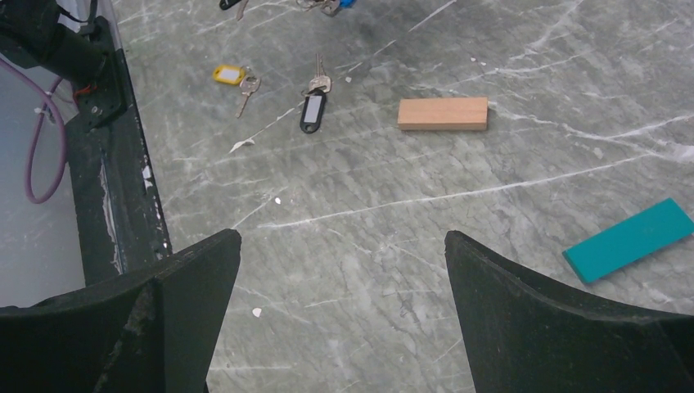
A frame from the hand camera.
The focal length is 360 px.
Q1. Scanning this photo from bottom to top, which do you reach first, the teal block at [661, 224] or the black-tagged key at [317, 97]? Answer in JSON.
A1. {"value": "the teal block"}

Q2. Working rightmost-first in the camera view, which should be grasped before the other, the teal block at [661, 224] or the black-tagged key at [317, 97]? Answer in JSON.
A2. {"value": "the teal block"}

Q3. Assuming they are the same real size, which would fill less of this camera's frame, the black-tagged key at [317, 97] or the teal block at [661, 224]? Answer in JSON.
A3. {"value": "the black-tagged key"}

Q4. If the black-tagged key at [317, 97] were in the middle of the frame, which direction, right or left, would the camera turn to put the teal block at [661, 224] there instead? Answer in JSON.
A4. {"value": "right"}

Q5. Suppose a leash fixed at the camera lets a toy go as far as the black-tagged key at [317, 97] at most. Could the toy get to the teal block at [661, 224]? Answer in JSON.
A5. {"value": "yes"}

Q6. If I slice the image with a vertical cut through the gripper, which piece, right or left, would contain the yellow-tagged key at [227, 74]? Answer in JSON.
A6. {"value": "left"}

